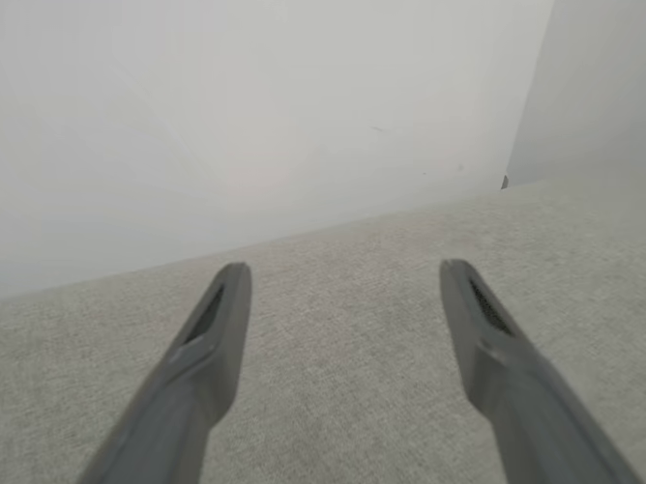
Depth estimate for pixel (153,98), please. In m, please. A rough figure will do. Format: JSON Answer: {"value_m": 0.39}
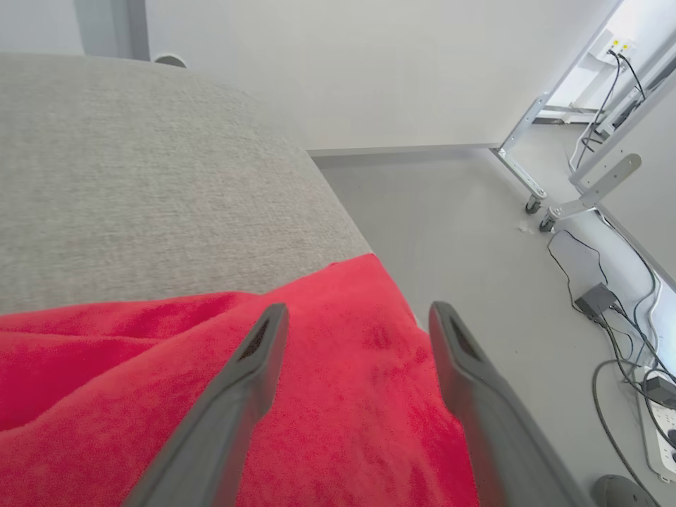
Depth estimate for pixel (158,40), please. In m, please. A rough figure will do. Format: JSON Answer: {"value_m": 0.42}
